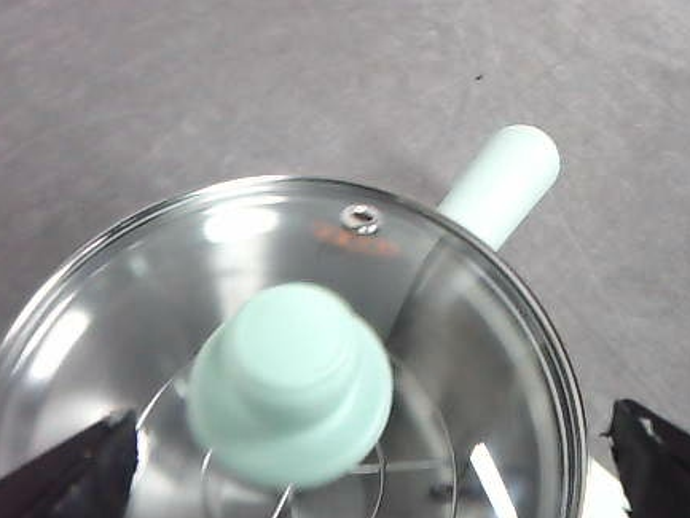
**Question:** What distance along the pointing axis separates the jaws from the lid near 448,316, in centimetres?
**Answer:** I'd say 10.0 cm.

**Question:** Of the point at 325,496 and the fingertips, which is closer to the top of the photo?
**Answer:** The fingertips are closer to the top edge than the point at 325,496.

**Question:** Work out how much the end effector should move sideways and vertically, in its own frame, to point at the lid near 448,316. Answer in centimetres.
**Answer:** Move 2.1 cm right and 2.7 cm down.

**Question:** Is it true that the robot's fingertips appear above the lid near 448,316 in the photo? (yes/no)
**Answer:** No.

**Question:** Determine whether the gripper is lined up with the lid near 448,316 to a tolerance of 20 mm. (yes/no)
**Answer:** No

